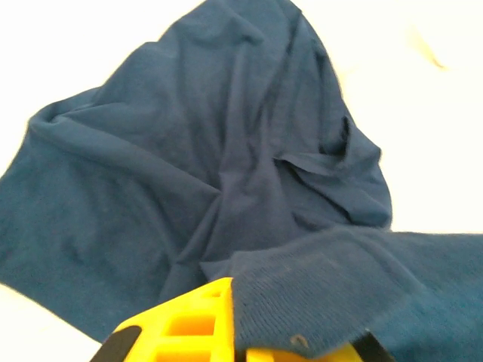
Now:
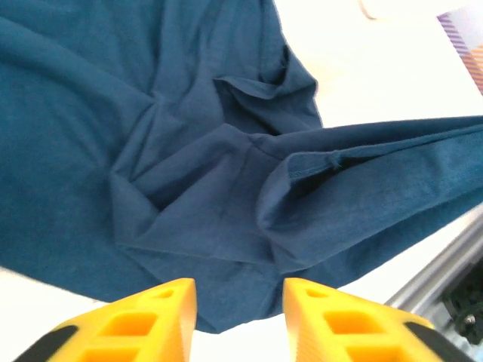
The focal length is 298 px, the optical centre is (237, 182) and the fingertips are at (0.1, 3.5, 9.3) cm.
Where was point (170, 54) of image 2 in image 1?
[234, 137]
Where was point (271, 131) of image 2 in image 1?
[333, 204]
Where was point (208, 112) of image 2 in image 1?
[269, 192]
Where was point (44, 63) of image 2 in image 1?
[124, 163]
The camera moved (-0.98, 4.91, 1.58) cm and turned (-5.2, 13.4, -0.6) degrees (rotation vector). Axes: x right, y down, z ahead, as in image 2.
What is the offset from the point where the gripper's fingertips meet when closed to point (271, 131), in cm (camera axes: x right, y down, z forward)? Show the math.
In image 1: (333, 204)
Lens distortion: small
With the camera's turn undone = (333, 204) rotated by (5.2, -13.4, 0.6) degrees = (260, 177)
Disparity in y = 177 - 131 = 46 px
Pixels from centre = 177 - 182 = -5 px
Depth = (focal length × move down - pixels from centre × move ahead) / disparity = (298 × 4.91 - (-5) × 1.58) / 46 = (1463.18 - (-7.9)) / 46 = 1471.08 / 46 = 32.0 cm
Right of the camera = (x - centre x) × depth / focal length = (271 - 237) × 32.0 / 298 = 3.7 cm
Down from the camera = (y - centre y) × depth / focal length = (131 - 182) × 32.0 / 298 = -5.5 cm
From the fingertips = (right, down, depth) - fingertips = (3.7, -5.5, 32.0) - (0.1, 3.5, 9.3) = (3.6, -9.0, 22.7) cm
Is that point where the fingertips would close? no
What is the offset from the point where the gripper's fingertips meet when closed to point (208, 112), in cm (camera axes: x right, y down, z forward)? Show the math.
In image 1: (269, 192)
Lens distortion: small
With the camera's turn undone = (269, 192) rotated by (5.2, -13.4, 0.6) degrees = (199, 165)
Disparity in y = 165 - 112 = 53 px
Pixels from centre = 165 - 182 = -17 px
Depth = (focal length × move down - pixels from centre × move ahead) / disparity = (298 × 4.91 - (-17) × 1.58) / 53 = (1463.18 - (-26.86)) / 53 = 1490.04 / 53 = 28.1 cm
Right of the camera = (x - centre x) × depth / focal length = (208 - 237) × 28.1 / 298 = -2.7 cm
Down from the camera = (y - centre y) × depth / focal length = (112 - 182) × 28.1 / 298 = -6.6 cm
From the fingertips = (right, down, depth) - fingertips = (-2.7, -6.6, 28.1) - (0.1, 3.5, 9.3) = (-2.8, -10.1, 18.8) cm
Is that point where the fingertips would close? no
